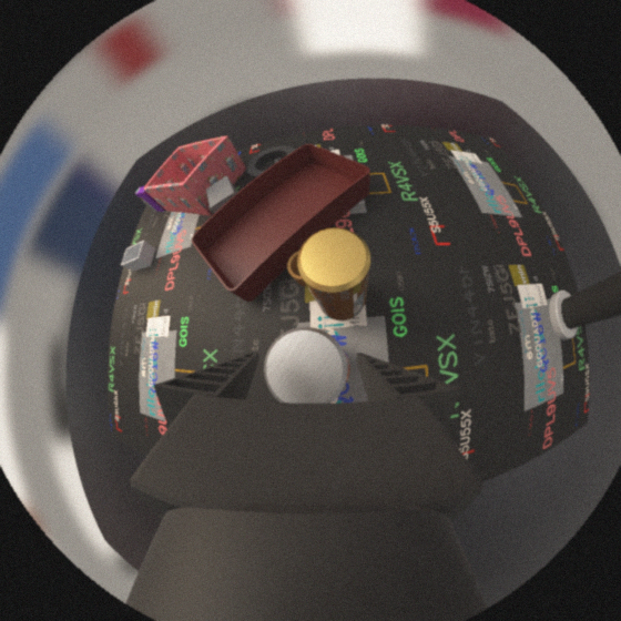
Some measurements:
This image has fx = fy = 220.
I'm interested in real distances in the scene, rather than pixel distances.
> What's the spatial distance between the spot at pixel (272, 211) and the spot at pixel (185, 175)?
35.0 centimetres.
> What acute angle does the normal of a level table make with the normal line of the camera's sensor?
19°.
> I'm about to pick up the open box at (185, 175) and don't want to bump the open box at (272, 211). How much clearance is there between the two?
7.9 centimetres.
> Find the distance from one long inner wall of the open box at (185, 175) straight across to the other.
13.9 centimetres.
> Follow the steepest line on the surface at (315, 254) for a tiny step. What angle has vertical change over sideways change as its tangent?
0°.
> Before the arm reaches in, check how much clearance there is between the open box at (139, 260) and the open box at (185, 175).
11.0 centimetres.
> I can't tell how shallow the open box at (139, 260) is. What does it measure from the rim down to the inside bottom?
4.2 centimetres.
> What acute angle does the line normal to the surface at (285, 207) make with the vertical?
0°.
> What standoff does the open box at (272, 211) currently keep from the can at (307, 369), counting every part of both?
11.0 centimetres.
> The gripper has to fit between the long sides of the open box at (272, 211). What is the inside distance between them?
15.5 centimetres.
